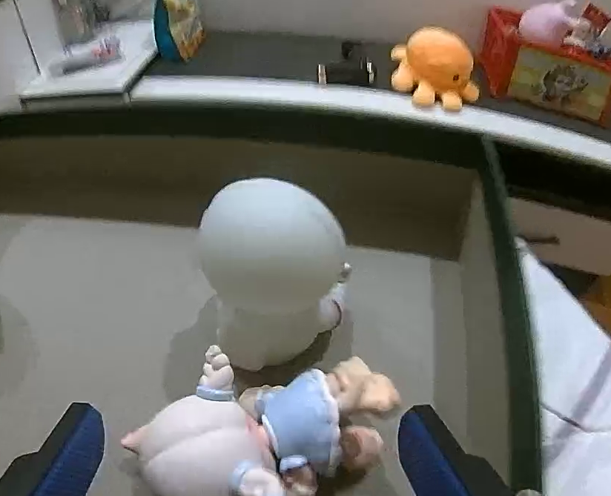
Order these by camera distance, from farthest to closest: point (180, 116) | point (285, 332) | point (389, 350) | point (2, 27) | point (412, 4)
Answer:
point (412, 4), point (2, 27), point (180, 116), point (389, 350), point (285, 332)

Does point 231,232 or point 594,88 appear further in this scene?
point 594,88

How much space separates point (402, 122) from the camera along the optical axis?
0.188 meters

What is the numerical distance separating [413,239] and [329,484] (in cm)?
11.6

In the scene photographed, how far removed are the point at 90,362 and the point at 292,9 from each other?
3.726ft

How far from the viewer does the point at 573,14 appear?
82.3 centimetres

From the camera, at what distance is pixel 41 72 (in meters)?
0.968

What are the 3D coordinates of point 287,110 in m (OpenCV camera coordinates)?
(-0.007, -0.059, 0.192)

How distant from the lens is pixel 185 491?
109mm

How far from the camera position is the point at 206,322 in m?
0.182

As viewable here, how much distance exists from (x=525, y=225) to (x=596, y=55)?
471 millimetres

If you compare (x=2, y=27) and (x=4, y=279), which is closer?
(x=4, y=279)

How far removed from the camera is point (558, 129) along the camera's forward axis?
88.0 centimetres

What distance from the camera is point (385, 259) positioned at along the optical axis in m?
0.206

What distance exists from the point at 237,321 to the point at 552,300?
0.148 m

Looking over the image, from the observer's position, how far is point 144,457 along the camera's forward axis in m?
0.120

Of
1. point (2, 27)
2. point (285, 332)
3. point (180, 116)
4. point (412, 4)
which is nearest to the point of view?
point (285, 332)

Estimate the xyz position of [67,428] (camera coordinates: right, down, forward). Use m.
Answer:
(-0.052, 0.039, 0.085)

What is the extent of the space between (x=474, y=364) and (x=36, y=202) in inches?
9.20

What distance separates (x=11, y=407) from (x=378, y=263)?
171 mm

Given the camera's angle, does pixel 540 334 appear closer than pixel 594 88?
Yes

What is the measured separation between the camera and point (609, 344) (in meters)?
0.180

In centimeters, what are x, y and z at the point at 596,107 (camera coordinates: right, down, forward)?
(70.0, -34.6, 89.4)
